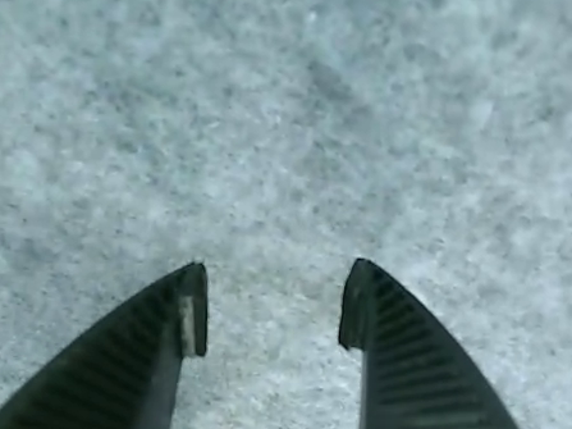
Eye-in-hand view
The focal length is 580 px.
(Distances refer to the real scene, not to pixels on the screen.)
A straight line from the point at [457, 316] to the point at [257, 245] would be 54 mm long.
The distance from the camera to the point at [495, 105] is 116 mm.
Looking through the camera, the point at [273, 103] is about 116 mm away.
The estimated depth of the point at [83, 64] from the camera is 112 mm.
